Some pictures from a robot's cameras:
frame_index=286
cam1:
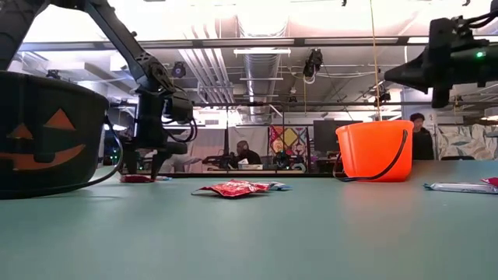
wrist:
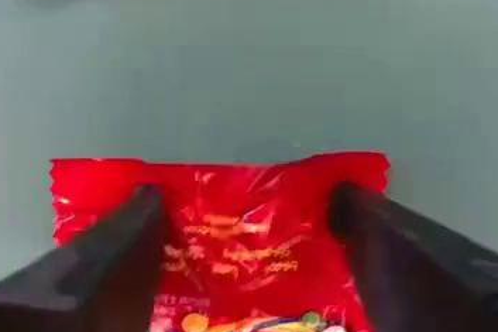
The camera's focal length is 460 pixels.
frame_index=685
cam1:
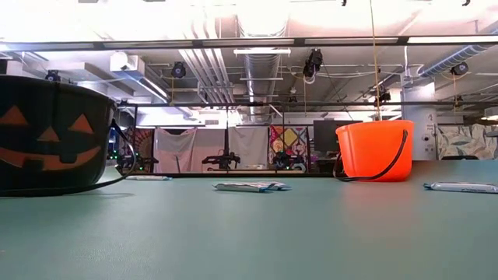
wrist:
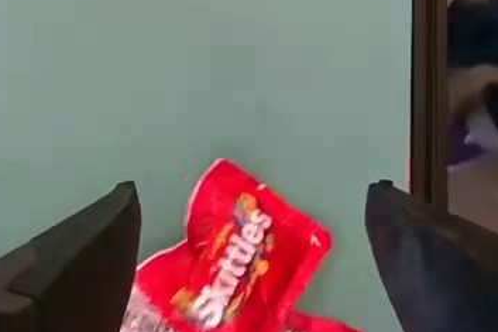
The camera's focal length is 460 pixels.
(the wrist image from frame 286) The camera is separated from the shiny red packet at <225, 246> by 9 centimeters.
